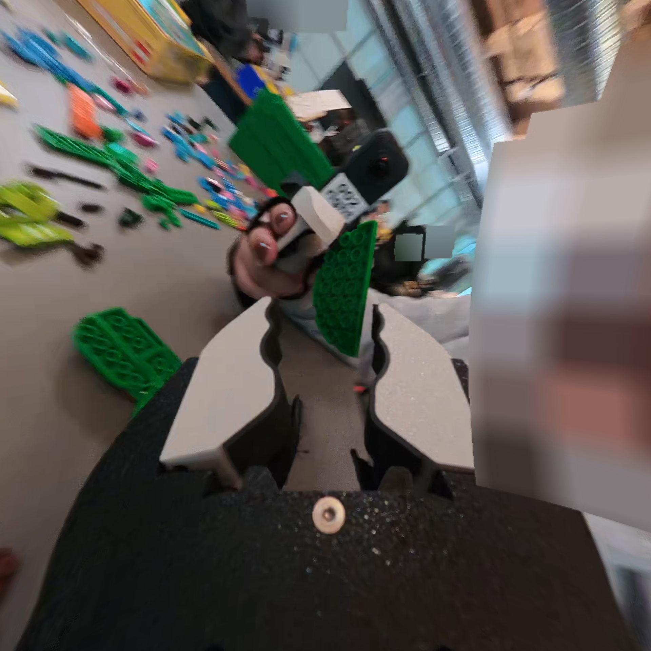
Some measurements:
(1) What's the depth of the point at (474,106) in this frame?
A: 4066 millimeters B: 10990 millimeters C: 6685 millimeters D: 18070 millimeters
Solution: A
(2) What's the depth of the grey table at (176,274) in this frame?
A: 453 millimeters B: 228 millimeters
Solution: B
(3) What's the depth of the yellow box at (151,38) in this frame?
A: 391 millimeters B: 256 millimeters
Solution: A
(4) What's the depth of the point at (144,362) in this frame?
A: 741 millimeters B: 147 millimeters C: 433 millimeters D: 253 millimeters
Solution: B
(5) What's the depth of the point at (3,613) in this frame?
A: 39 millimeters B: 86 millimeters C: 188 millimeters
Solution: B
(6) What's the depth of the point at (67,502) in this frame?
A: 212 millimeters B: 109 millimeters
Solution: B
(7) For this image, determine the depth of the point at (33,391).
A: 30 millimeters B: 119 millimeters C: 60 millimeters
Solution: B
